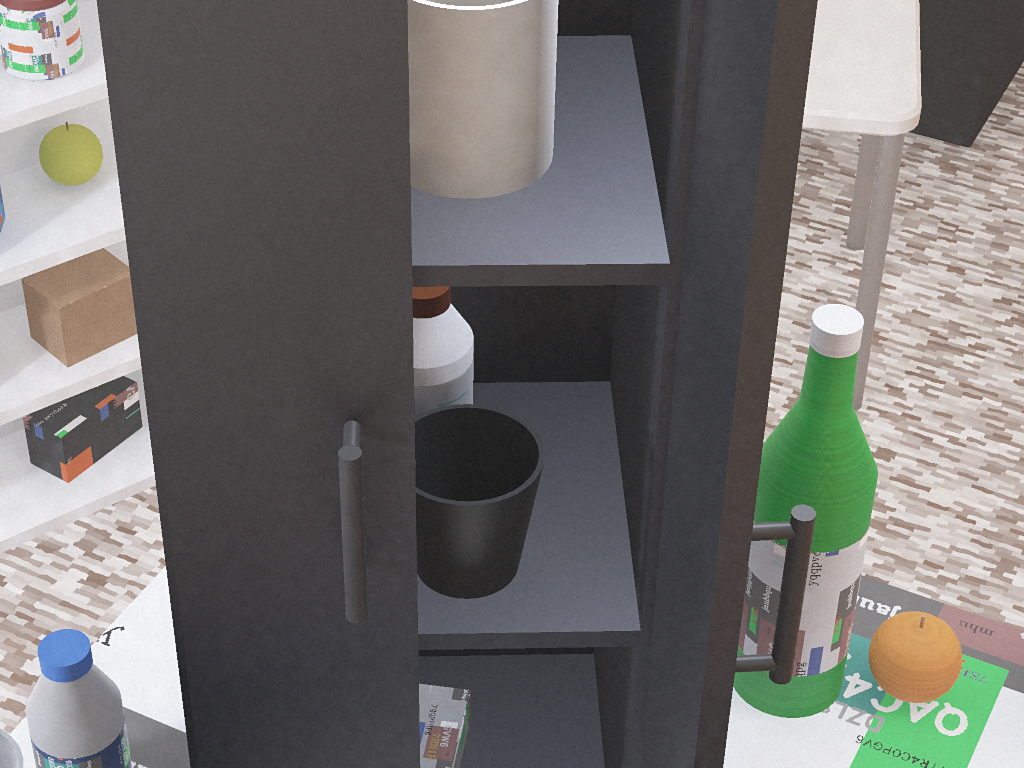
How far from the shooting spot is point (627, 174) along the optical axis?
3.214ft

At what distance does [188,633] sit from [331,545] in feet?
0.313

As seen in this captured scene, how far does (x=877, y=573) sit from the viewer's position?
2.507 metres

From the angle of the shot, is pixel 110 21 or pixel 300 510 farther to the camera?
pixel 300 510

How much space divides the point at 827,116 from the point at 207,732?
5.166 ft

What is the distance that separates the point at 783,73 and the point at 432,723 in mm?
668

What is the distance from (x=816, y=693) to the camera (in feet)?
4.401

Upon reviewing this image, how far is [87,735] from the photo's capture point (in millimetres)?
1186

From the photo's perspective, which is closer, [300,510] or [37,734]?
[300,510]

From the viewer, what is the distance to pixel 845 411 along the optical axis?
1.221m

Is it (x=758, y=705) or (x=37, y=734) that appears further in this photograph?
(x=758, y=705)

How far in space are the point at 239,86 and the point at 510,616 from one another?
1.172 feet

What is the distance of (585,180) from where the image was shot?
97.5cm

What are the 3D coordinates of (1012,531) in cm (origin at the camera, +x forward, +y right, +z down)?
(257.1, 62.9, 18.5)

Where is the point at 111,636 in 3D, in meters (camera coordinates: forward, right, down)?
(1.400, -0.274, 0.173)

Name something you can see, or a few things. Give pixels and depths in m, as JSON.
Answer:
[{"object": "mug", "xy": [481, 94], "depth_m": 0.926}]

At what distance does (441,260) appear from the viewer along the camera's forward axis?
92.1 centimetres

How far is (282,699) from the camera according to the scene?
1.070 meters
